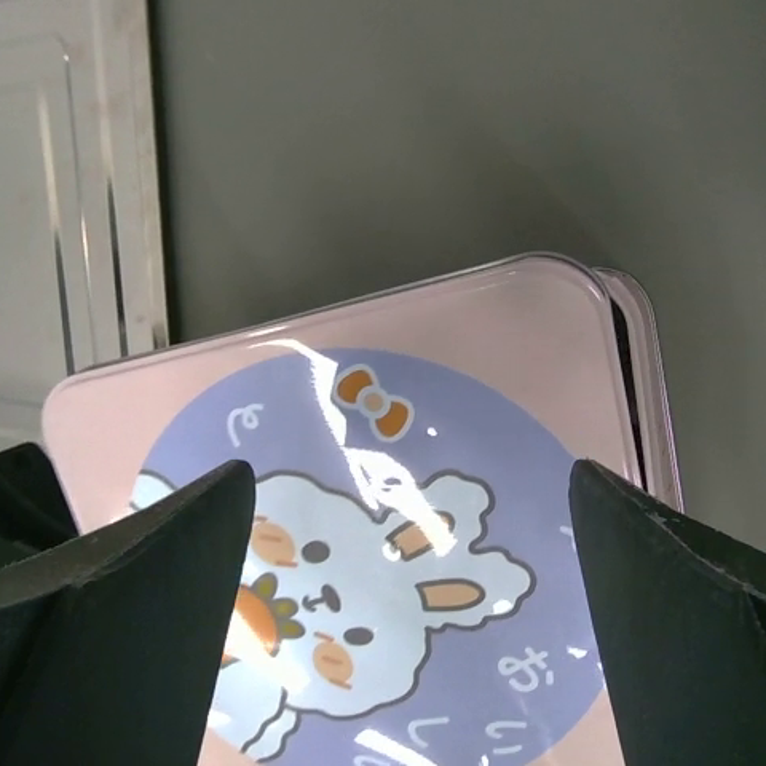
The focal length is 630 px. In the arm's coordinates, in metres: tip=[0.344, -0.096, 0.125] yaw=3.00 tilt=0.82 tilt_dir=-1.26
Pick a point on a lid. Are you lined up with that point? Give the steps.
Lid: pixel (410, 423)
Where the gripper would land if lowered vertically: (449, 450)
Offset right in the image ≈ -0.010 m
Offset up in the image ≈ 0.008 m
Image right, in the arm's axes = (cos(yaw), sin(yaw)) = (cos(3.00), sin(3.00)) = (-0.990, 0.141)
Image up, in the arm's axes = (-sin(yaw), cos(yaw)) = (-0.141, -0.990)
Move = offset right × image right + offset up × image up = -0.010 × (-0.990, 0.141) + 0.008 × (-0.141, -0.990) = (0.009, -0.009) m
New position = tip + move = (0.344, -0.096) + (0.009, -0.009) = (0.353, -0.105) m
Length of the move = √(0.009² + (-0.009)²) = 0.013 m
Lined up (within 0.02 m)? 0.013 < 0.02, so yes
